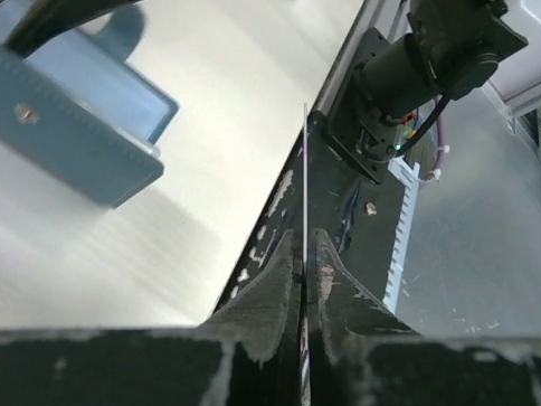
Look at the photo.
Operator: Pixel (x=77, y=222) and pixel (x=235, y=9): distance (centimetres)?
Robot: 22.5 centimetres
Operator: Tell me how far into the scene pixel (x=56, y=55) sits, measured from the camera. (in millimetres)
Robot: 250 millimetres
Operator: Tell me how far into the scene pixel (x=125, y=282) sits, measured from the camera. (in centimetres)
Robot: 24.5 centimetres
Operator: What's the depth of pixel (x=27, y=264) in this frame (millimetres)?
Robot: 220 millimetres
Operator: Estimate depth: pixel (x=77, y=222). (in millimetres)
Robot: 240 millimetres
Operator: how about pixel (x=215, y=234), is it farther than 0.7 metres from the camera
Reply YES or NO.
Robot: NO
